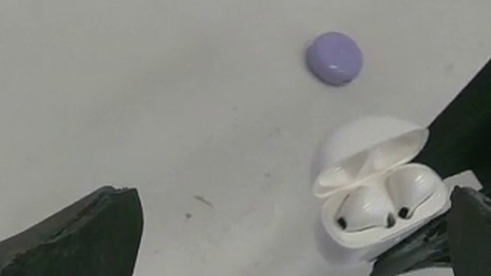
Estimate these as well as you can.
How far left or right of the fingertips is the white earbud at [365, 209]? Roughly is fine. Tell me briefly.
I'd say 1 inch to the right.

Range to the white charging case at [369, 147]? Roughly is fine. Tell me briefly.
Estimated at 8 inches.

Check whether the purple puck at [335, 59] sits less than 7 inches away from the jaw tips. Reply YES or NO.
NO

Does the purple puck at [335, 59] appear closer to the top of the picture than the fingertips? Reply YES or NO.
YES.

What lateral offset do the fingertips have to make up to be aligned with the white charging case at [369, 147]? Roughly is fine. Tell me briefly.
My estimate is 1 inch to the right.

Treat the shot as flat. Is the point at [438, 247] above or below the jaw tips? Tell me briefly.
The point at [438, 247] appears below the jaw tips in the shot.

